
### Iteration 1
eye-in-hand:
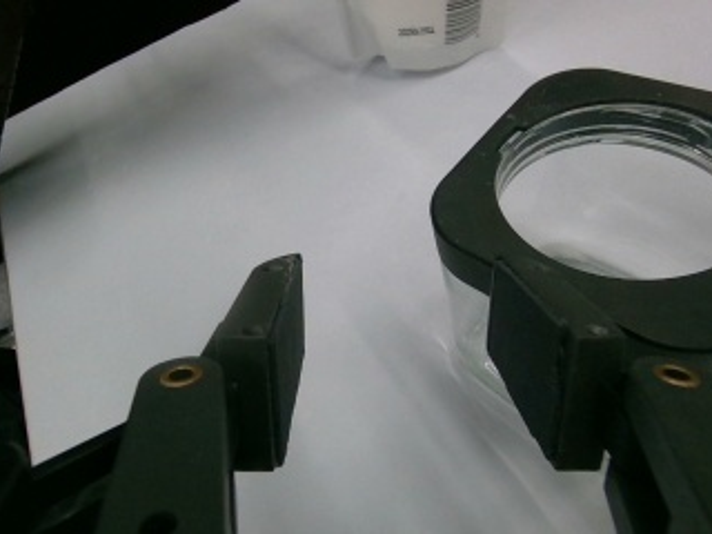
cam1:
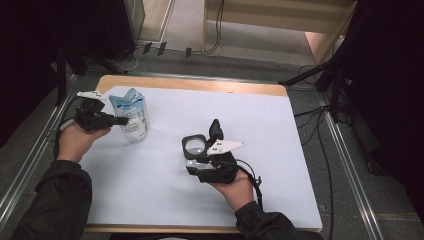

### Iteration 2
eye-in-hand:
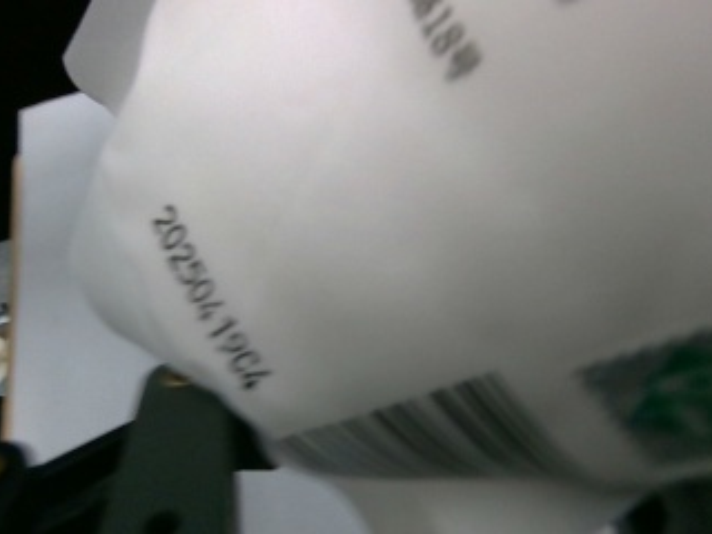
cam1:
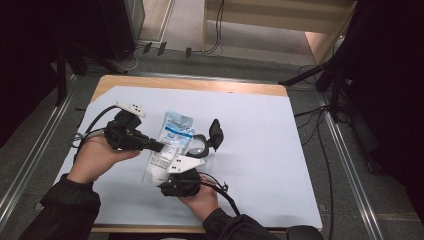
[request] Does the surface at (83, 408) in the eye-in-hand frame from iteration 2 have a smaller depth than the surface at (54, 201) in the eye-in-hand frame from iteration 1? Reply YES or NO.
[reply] YES
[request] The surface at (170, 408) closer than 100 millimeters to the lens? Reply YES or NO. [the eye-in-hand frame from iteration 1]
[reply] YES
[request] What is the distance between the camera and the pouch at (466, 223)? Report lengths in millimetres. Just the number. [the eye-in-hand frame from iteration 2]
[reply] 49
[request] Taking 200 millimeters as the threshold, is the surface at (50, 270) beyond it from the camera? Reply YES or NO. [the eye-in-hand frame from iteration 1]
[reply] YES
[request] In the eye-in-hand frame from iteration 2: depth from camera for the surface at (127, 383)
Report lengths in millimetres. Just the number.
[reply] 169
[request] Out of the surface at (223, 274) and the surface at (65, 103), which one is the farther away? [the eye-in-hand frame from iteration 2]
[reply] surface at (65, 103)
